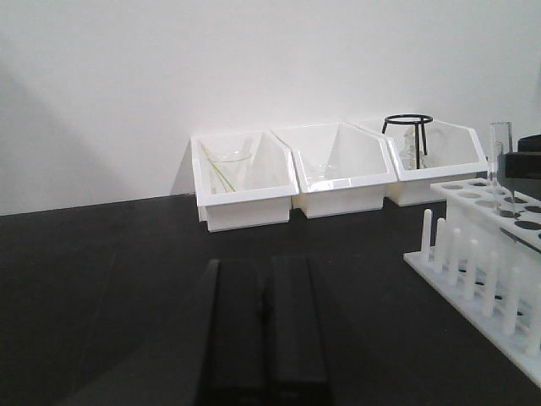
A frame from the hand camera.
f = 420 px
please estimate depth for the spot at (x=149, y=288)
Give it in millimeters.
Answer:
Roughly 508 millimetres.
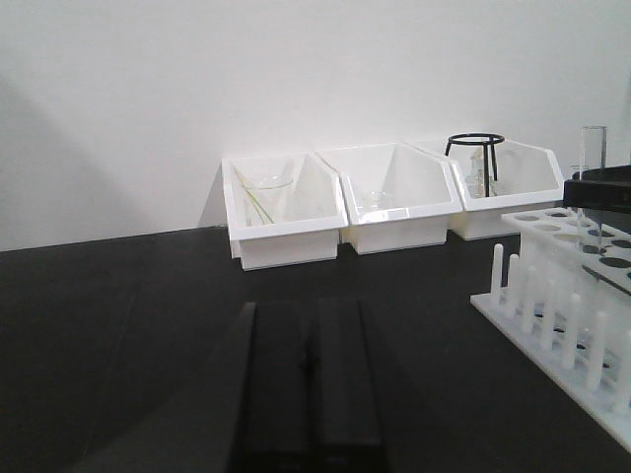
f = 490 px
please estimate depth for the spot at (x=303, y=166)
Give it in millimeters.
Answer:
Roughly 821 millimetres.
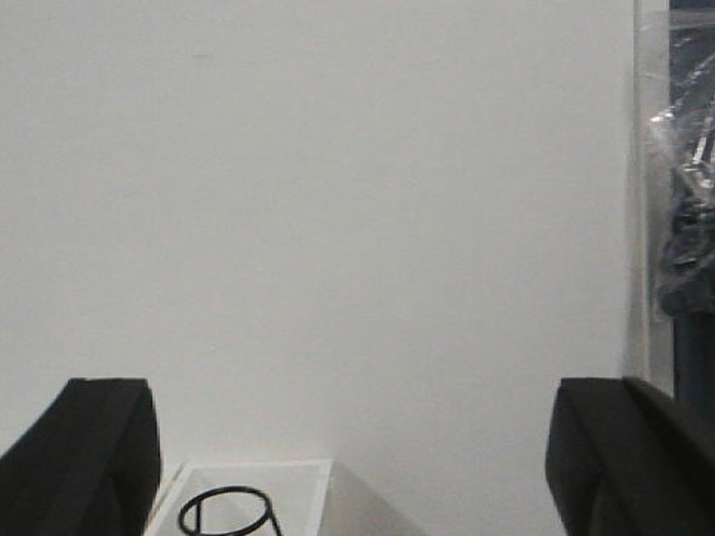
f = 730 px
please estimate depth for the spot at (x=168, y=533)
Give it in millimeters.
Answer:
Roughly 693 millimetres.
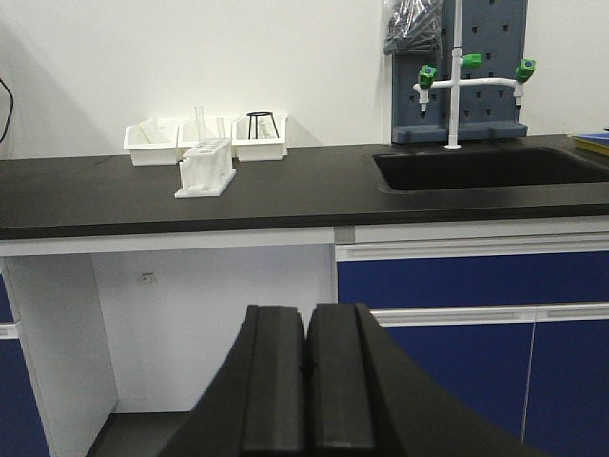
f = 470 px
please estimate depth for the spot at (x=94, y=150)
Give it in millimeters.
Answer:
Roughly 1616 millimetres.
